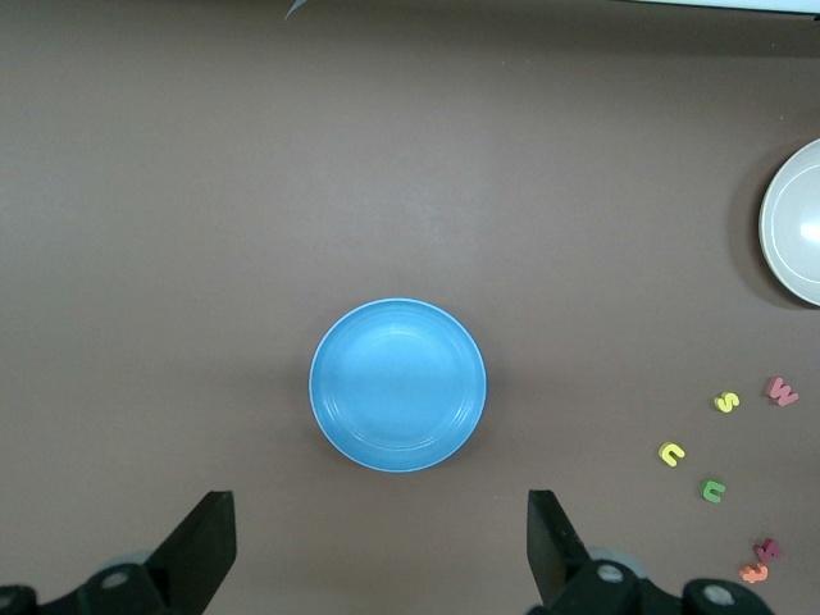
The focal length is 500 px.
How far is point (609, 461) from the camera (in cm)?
59.0
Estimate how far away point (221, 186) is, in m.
0.558
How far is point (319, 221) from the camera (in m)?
0.563
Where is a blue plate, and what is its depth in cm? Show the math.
Pixel: (397, 385)
Edge pixels: (309, 385), (486, 385)
Apparent size = 486 - 309 = 177 px
Physical size ≈ 19.8 cm
Depth = focal length · physical size / apparent size = 500 · 19.8 / 177 = 55.9 cm
